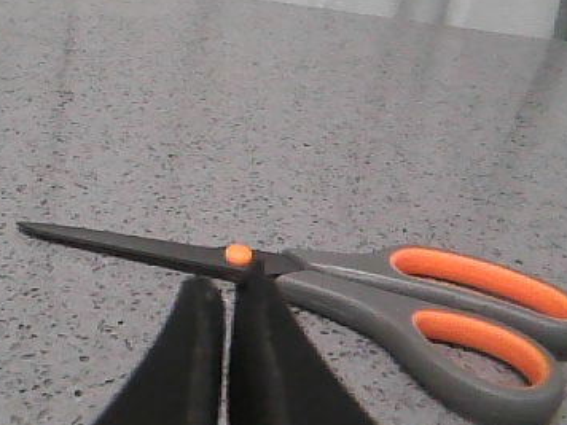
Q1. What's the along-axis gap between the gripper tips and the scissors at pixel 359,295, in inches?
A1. 5.1 in

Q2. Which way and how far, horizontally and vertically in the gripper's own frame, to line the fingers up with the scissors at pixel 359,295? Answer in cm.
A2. right: 4.5 cm, then down: 8.0 cm

